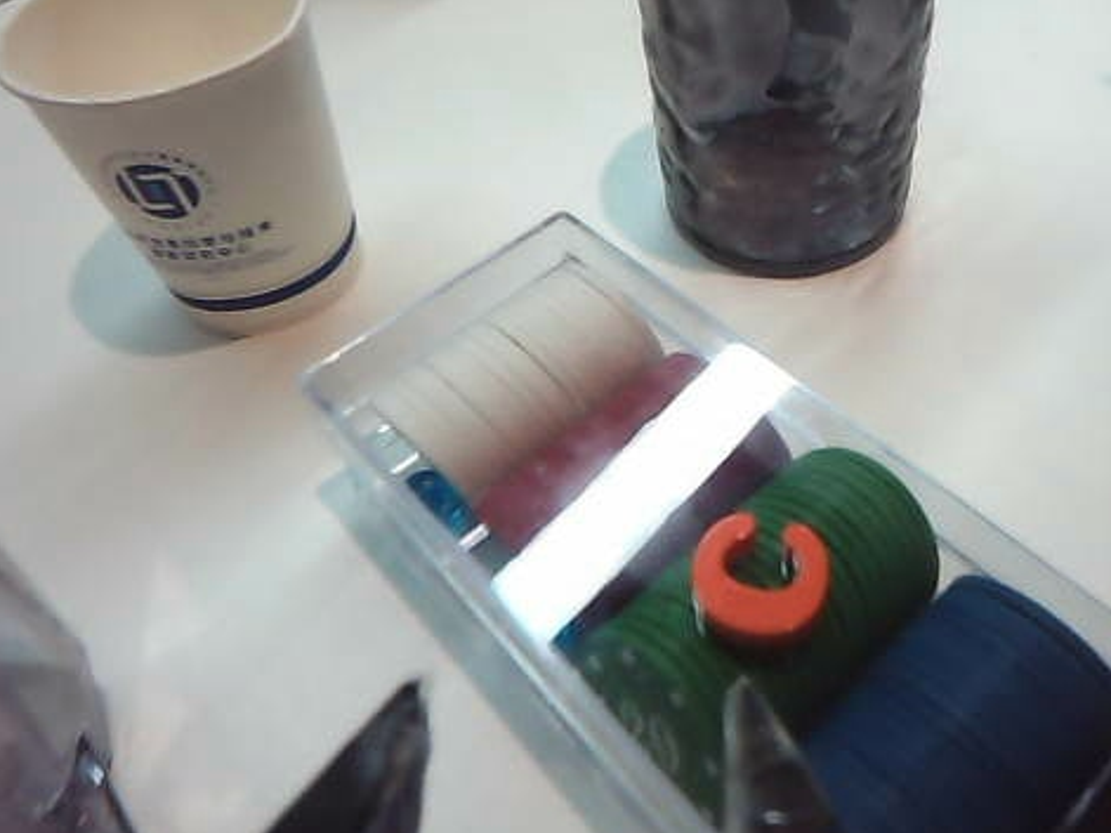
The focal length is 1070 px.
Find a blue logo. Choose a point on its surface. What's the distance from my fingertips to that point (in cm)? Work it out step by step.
Where the fingertips would meet: pixel (575, 729), depth ≈ 9.5 cm
Blue logo: pixel (159, 189), depth ≈ 25.2 cm
Forward = object depth - fingertip depth = 25.2 - 9.5 = 15.7 cm
Right of the fingertips ≈ -11.3 cm
Down from the fingertips ≈ -6.4 cm
Total distance = sqrt(forward^2 + right^2 + down^2) = sqrt(15.7^2 + (-11.3)^2 + (-6.4)^2) = 20.4 cm
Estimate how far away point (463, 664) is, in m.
0.227
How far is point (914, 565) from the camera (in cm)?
19.8
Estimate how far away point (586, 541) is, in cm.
20.0
